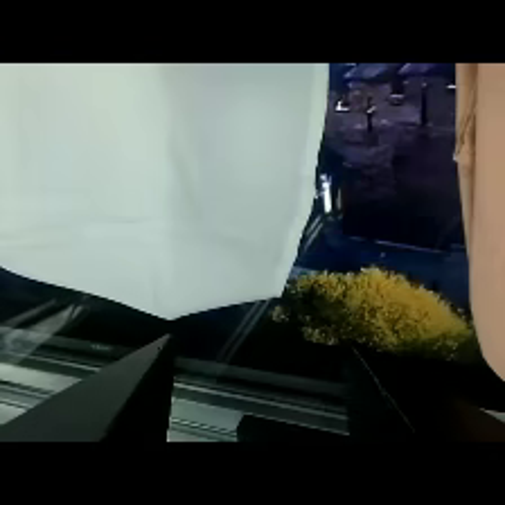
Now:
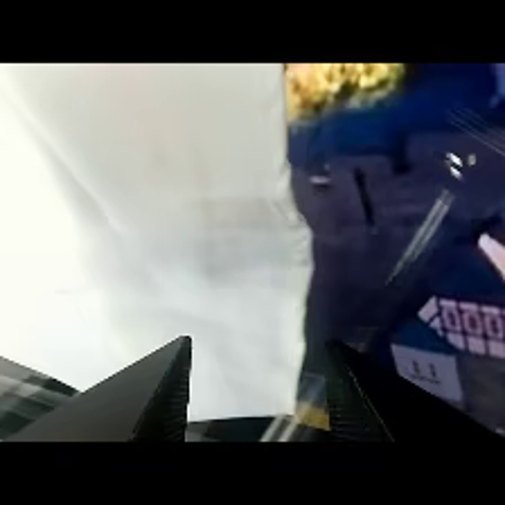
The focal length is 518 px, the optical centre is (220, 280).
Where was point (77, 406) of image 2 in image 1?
on the gripper
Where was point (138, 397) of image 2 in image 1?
on the gripper
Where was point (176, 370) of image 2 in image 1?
on the gripper
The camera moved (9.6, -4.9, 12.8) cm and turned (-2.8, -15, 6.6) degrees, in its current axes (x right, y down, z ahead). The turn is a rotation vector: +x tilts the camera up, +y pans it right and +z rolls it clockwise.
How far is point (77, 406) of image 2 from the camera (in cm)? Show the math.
Same point in image 1: it moves with the camera, so can't triangulate
Estimated depth ≈ 11.6 cm
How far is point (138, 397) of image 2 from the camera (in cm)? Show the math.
Same point in image 1: it moves with the camera, so can't triangulate
Estimated depth ≈ 12.4 cm
